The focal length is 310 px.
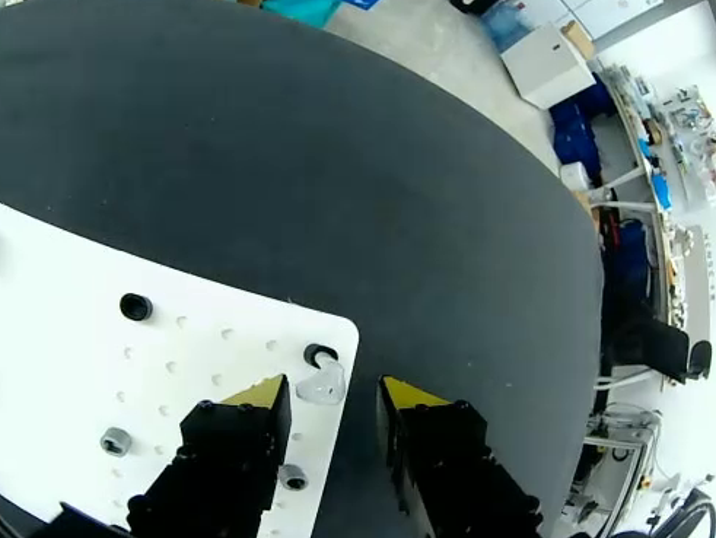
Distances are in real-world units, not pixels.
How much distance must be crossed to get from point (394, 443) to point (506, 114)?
86.17 inches

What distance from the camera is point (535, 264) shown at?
0.242 m

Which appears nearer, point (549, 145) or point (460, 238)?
point (460, 238)

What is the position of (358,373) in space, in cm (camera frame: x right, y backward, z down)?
(0.1, -15.0, 5.3)

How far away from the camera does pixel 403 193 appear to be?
18.0 centimetres

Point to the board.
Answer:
(53, 363)

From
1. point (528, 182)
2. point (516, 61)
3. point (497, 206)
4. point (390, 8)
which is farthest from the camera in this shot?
point (516, 61)

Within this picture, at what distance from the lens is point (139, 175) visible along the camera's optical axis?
11.3cm

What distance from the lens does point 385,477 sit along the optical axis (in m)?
0.149

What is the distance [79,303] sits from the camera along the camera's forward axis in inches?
3.47

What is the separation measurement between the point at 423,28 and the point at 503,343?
2.075 meters

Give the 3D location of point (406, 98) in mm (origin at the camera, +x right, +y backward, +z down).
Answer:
(37, -197, -123)

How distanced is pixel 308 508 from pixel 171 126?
0.677 feet

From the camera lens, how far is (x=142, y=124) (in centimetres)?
11.4

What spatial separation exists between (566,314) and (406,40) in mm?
1752

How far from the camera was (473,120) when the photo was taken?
233 millimetres

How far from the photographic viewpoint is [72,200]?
0.095 metres

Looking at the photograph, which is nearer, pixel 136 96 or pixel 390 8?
pixel 136 96
